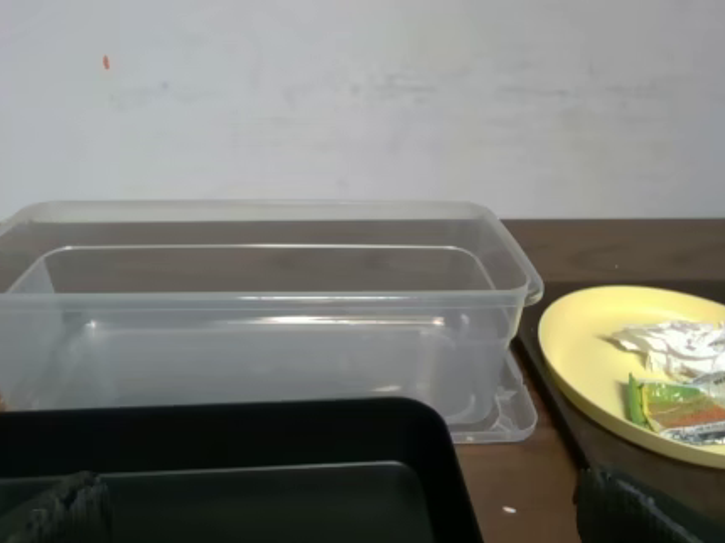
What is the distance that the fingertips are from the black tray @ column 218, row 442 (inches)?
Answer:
8.6
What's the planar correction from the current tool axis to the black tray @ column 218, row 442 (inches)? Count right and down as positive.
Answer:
[-2.6, 5.0]
